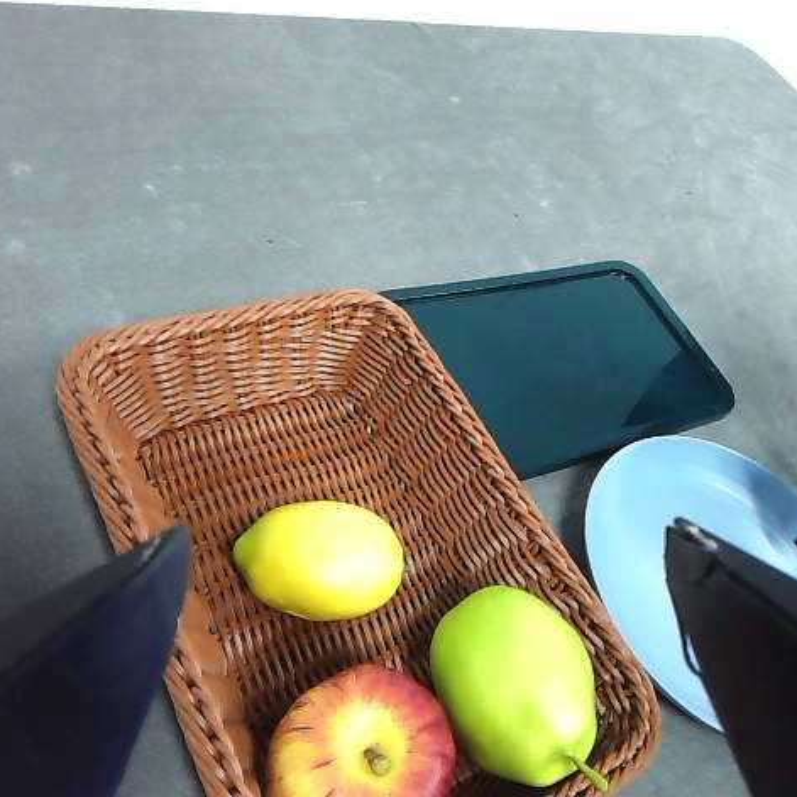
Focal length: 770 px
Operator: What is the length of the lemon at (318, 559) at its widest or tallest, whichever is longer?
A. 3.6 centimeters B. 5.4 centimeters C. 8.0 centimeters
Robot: C
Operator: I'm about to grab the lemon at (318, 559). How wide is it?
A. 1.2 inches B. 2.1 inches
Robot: B
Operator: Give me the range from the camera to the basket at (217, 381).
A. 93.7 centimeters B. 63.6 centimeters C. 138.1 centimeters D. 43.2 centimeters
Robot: D
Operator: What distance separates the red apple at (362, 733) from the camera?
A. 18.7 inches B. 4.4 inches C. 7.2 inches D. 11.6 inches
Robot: D
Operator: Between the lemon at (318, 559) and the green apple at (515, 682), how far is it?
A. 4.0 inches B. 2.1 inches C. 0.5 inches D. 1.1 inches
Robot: A
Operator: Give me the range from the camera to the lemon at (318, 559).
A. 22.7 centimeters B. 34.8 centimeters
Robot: B
